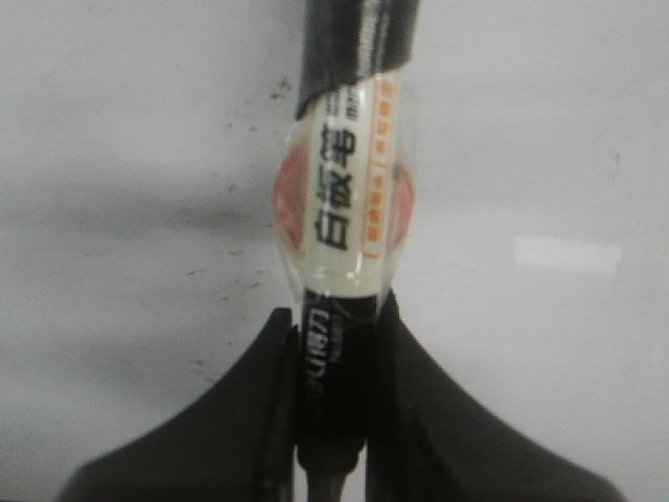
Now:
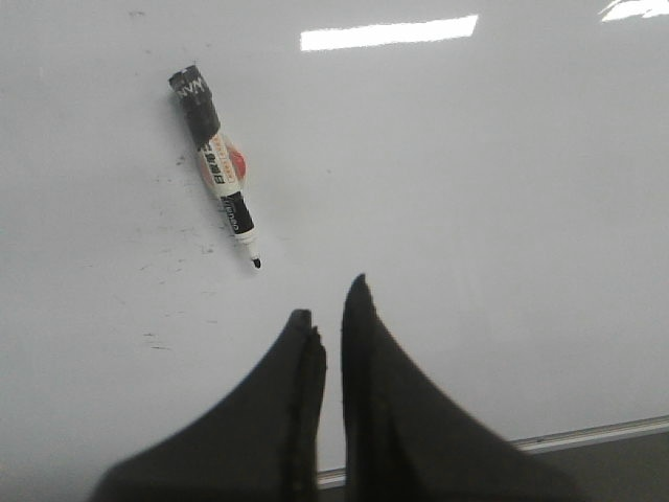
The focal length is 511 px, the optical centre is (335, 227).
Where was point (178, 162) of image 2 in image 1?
[274, 93]
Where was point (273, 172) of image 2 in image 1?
[483, 142]
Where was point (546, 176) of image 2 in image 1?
out of view
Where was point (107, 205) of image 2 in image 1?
[124, 158]
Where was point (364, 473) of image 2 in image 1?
on the gripper
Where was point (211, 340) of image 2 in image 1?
hidden
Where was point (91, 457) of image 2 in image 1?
hidden
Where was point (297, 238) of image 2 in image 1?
[491, 273]
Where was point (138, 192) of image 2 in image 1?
[186, 144]
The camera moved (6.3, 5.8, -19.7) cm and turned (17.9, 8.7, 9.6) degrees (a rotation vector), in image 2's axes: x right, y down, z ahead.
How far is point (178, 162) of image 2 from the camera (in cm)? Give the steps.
In image 1: (274, 93)
Lens distortion: small
With the camera's turn undone = (274, 93) rotated by (-17.9, -8.7, -9.6) degrees = (187, 272)
Disparity in y = 272 - 162 = 110 px
Pixels from centre = 272 - 227 = 45 px
Depth = (focal length * move down - pixels from centre * move ahead) / disparity = (511 * 5.8 - 45 * (-19.7)) / 110 = (2963.8 - (-886.5)) / 110 = 3850.3 / 110 = 35.0 cm
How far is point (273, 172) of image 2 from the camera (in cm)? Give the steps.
In image 1: (483, 142)
Lens distortion: small
With the camera's turn undone = (483, 142) rotated by (-17.9, -8.7, -9.6) degrees = (398, 286)
Disparity in x = 398 - 273 = 125 px
Pixels from centre = 398 - 335 = 63 px
Depth = (focal length * move right - pixels from centre * move ahead) / disparity = (511 * 6.3 - 63 * (-19.7)) / 125 = (3219.3 - (-1241.1)) / 125 = 4460.4 / 125 = 35.7 cm
